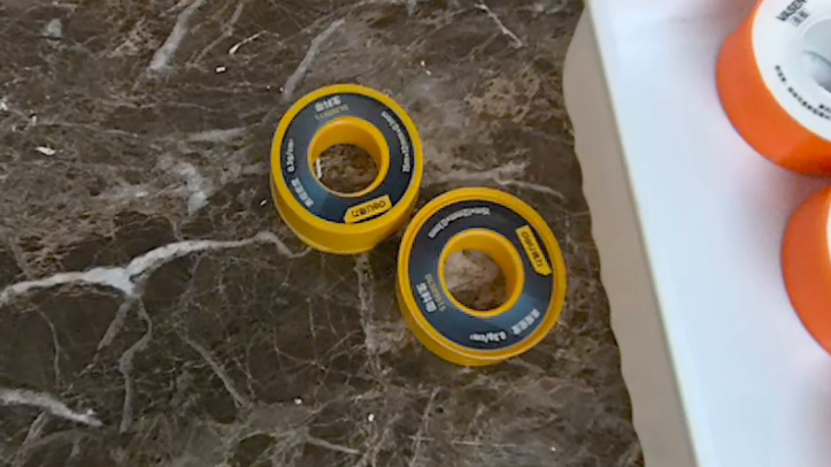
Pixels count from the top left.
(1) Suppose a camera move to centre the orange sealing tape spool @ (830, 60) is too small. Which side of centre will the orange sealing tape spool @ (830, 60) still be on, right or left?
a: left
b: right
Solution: b
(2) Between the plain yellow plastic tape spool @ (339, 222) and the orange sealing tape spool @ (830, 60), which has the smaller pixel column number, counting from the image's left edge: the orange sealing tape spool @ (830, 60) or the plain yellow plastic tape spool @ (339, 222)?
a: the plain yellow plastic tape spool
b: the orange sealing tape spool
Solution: a
